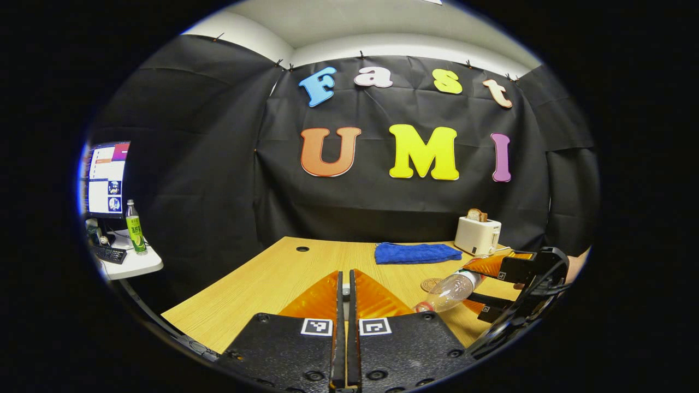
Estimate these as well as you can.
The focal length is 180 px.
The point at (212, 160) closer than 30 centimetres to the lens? No
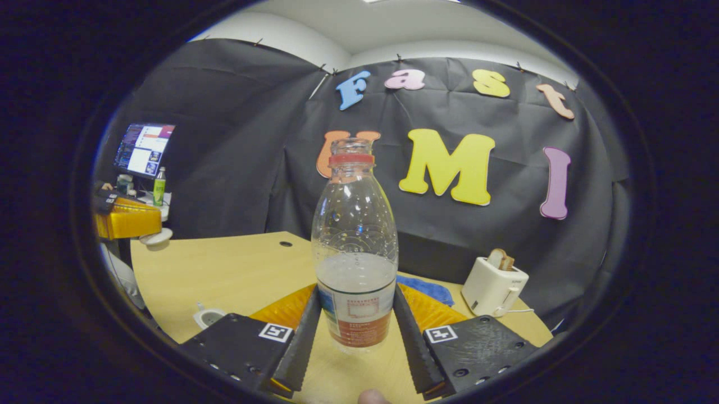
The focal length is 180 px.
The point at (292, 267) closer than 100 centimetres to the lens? Yes
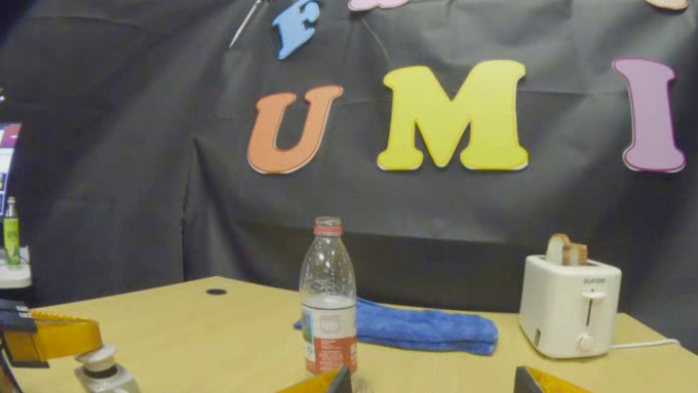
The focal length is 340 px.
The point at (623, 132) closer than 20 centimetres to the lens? No
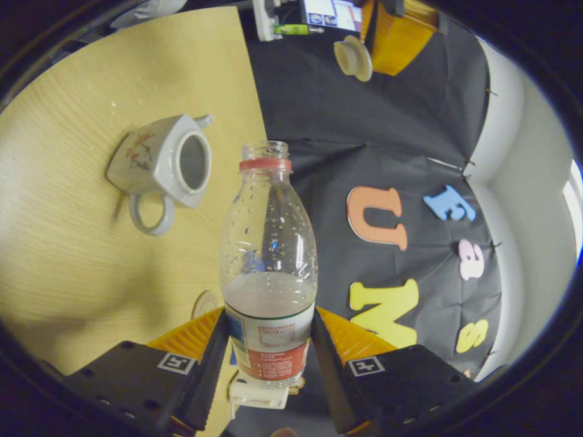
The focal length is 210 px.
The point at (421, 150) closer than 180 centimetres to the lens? Yes
